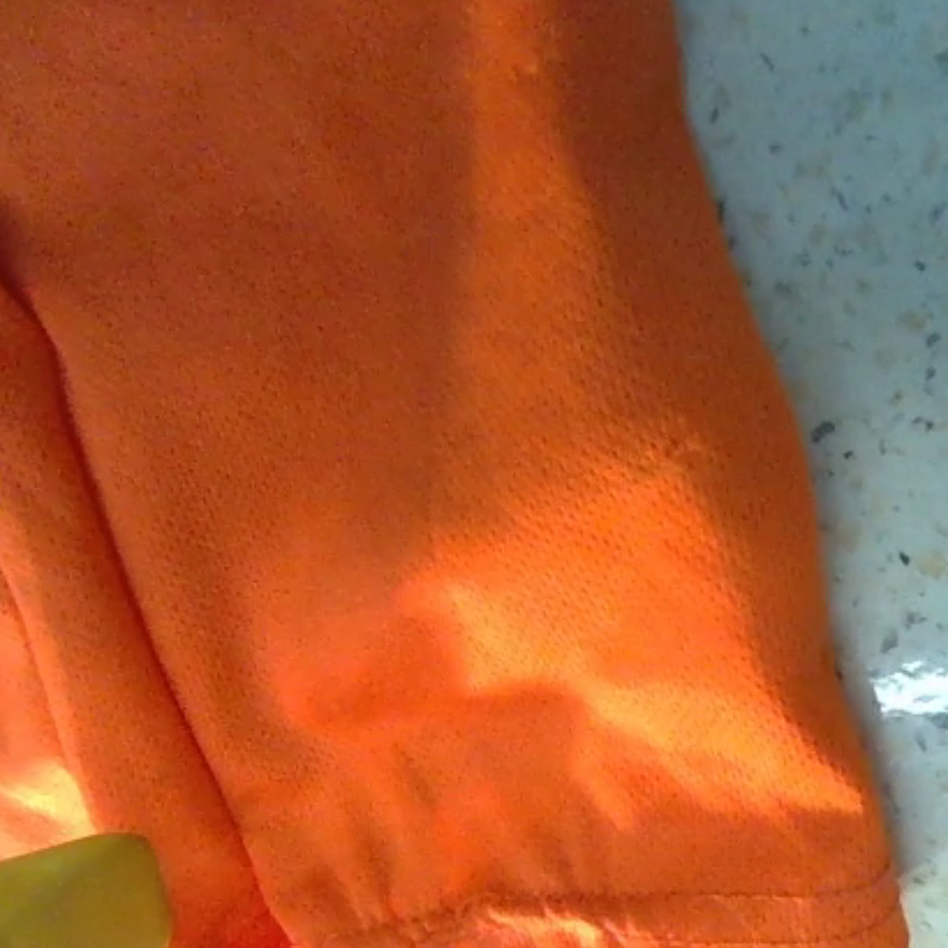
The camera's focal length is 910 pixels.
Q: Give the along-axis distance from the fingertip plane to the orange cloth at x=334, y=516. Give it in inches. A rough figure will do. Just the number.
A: 2
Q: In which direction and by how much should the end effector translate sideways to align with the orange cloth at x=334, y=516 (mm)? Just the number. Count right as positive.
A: -42
